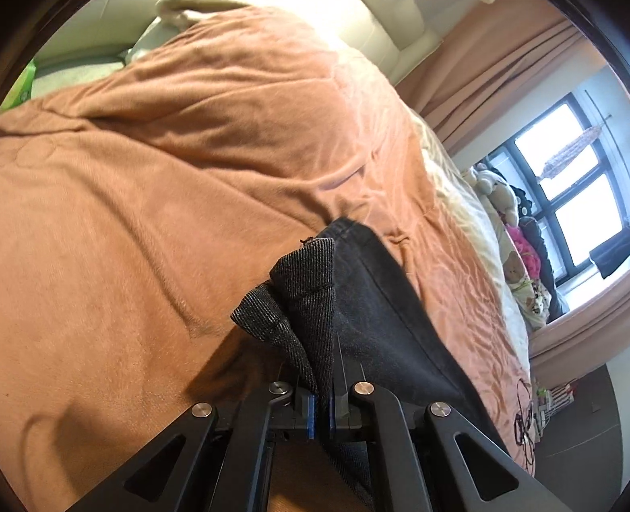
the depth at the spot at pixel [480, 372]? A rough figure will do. 39 centimetres
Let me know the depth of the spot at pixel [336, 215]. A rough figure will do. 28 centimetres
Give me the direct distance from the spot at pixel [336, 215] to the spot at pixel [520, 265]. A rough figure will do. 145 centimetres
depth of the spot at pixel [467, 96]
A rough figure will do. 82 centimetres
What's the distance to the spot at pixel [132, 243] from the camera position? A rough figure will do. 15 centimetres
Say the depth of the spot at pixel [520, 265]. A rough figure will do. 110 centimetres
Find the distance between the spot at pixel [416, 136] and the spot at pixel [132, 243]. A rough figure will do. 68 centimetres
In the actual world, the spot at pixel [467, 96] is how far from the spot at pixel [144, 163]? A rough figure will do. 128 centimetres
